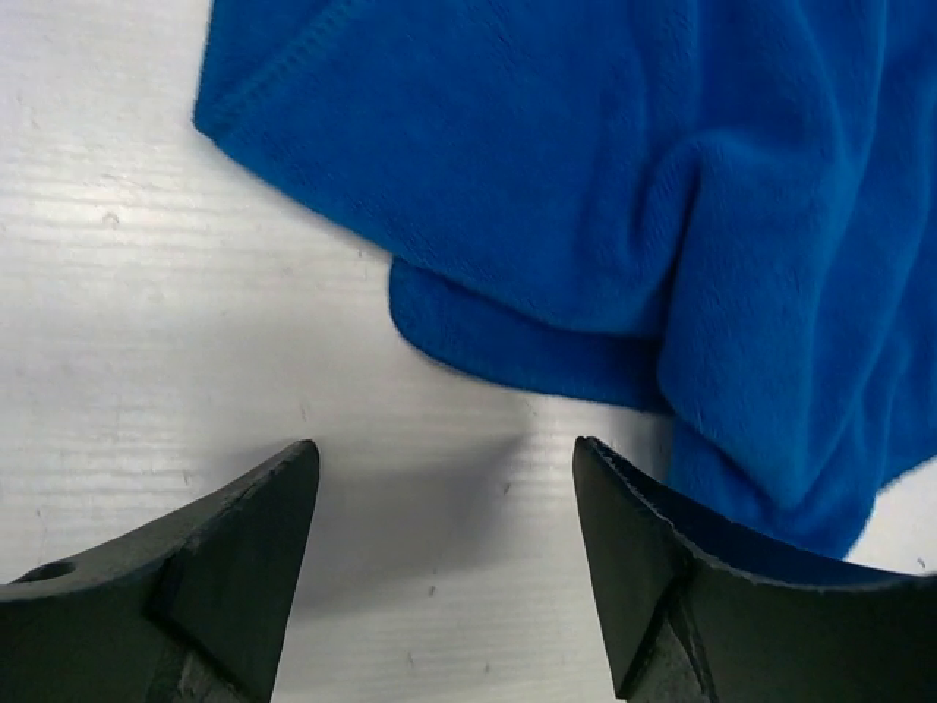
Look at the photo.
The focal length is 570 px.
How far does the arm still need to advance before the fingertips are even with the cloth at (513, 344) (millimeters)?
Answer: Ignoring sideways offset, the cloth at (513, 344) is ahead of the fingertips along the tool axis by 29 mm.
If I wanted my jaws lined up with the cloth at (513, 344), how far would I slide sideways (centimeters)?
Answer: The side-to-side move that centers the gripper on the cloth at (513, 344) is 2 cm right.
